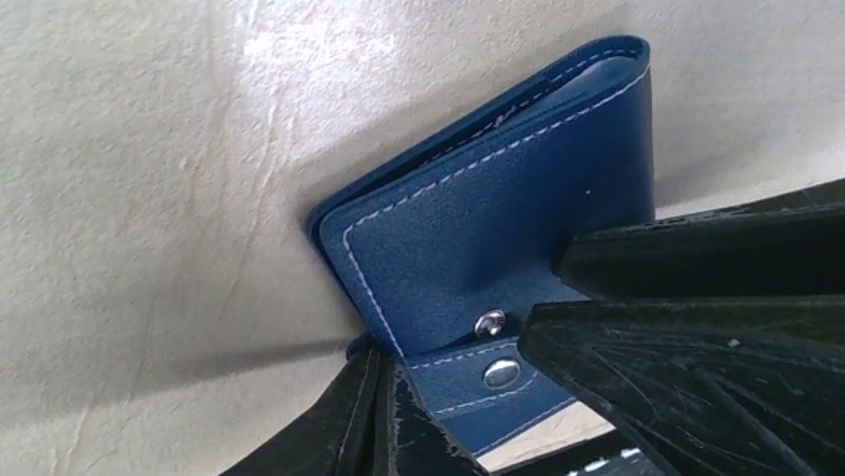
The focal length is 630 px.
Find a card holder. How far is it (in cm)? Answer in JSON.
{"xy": [440, 235], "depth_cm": 13.4}
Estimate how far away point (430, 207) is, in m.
0.13
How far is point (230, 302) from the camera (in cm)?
13.1
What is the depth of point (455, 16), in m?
0.12
